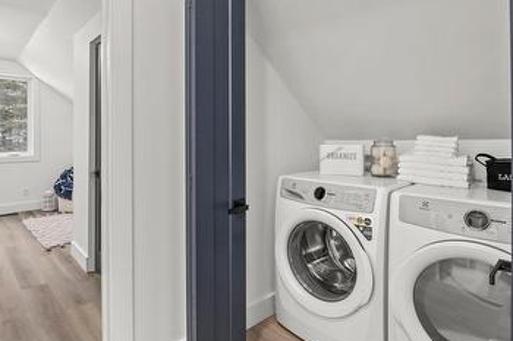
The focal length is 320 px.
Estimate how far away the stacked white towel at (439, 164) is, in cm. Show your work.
Endpoints: (398, 162), (471, 162)
Real size ≈ 37.3 cm
Size in pixels = 471 - 398 = 73 px
Distance = focal length × real size / size in pixels = 320 × 37.3 / 73 = 163.5 cm
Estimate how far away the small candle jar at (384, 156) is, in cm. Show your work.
Endpoints: (384, 140), (384, 177)
Real size ≈ 22.2 cm
Size in pixels = 177 - 140 = 37 px
Distance = focal length × real size / size in pixels = 320 × 22.2 / 37 = 192.0 cm
